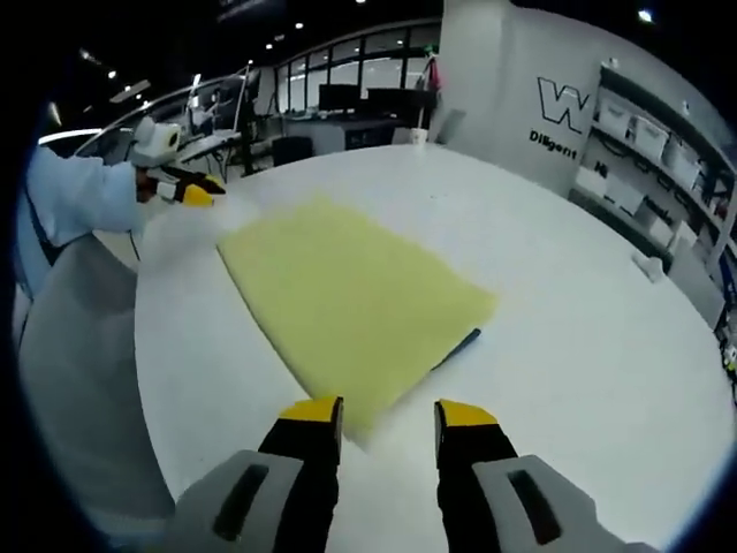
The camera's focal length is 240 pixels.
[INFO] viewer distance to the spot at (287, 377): 7.5 inches.
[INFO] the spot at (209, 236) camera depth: 13.7 inches.
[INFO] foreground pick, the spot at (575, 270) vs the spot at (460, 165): The spot at (575, 270).
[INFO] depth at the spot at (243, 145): 27.6 inches.
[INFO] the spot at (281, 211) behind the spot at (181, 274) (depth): 5.3 inches.
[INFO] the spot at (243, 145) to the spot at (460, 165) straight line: 32.1 inches.
